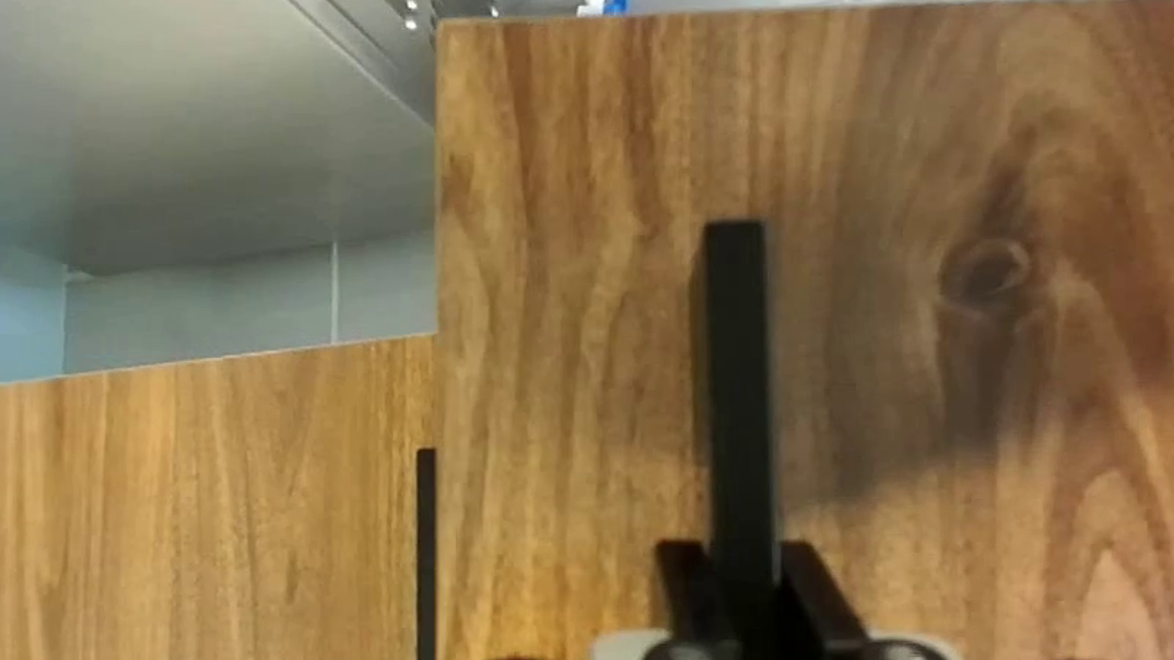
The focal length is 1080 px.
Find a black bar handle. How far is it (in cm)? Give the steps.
Pixel: (736, 370)
Edge pixels: (728, 220), (746, 612)
Size in pixels = sqrt((746 - 728)^2 + (612 - 220)^2) = 392 px
True size ≈ 5.7 cm
Distance = focal length * true size / size in pixels = 1080 * 5.7 / 392 = 15.7 cm
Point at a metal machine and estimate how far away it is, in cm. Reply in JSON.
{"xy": [74, 121], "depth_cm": 61.1}
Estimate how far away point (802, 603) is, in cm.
14.5
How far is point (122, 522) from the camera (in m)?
0.473
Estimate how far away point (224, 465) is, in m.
0.458
